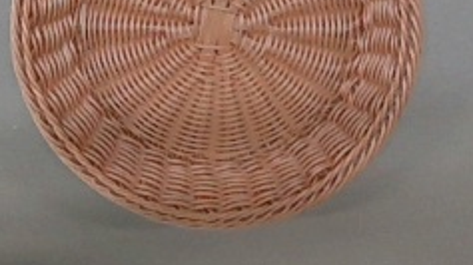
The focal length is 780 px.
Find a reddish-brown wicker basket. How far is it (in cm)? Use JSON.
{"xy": [220, 4], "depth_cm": 59.1}
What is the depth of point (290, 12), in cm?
59.3
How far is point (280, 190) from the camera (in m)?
0.586
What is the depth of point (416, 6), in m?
0.552
